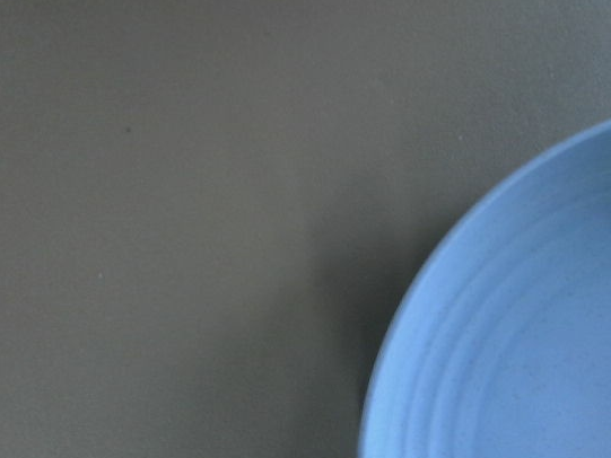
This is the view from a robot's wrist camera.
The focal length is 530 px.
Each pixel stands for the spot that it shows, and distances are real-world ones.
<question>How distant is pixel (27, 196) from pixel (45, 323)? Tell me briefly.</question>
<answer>I get 4 cm.</answer>
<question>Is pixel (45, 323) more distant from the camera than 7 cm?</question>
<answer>yes</answer>
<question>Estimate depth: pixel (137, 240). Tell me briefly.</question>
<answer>17 cm or so.</answer>
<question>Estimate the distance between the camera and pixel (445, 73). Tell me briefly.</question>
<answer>About 17 cm.</answer>
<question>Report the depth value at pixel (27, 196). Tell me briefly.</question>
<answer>Its depth is about 17 cm.</answer>
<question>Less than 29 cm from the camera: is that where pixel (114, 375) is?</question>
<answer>yes</answer>
